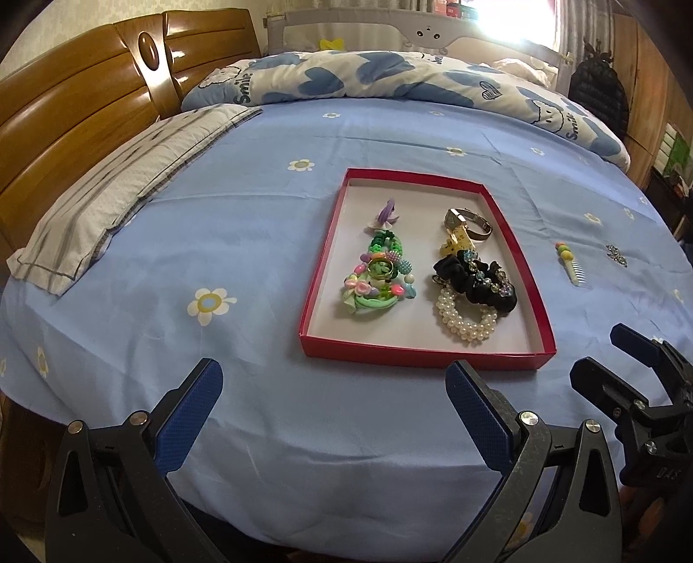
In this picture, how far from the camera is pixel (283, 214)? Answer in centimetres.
33.7
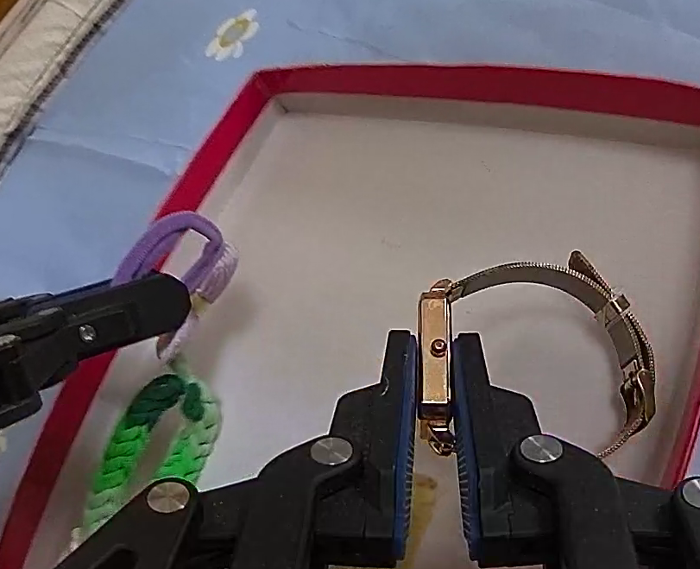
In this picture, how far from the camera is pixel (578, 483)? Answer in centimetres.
7.2
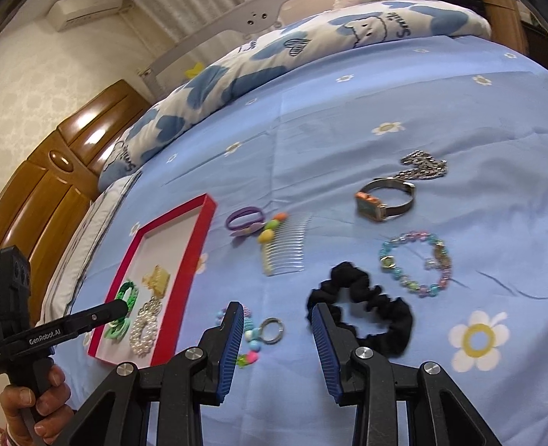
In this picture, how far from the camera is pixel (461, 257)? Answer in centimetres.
14.8
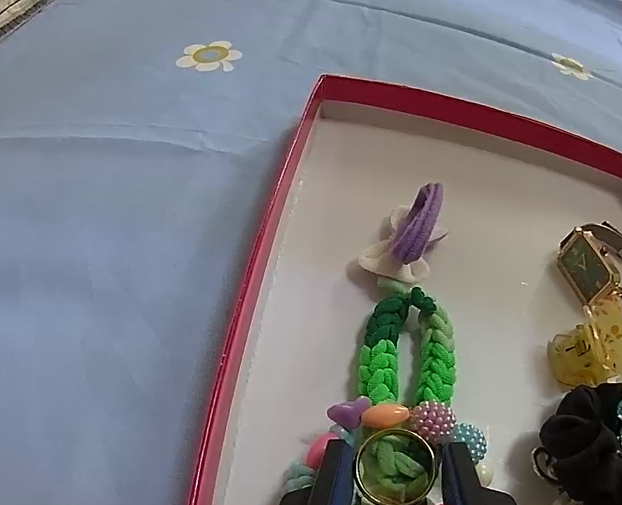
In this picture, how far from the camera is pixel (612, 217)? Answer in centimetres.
23.0
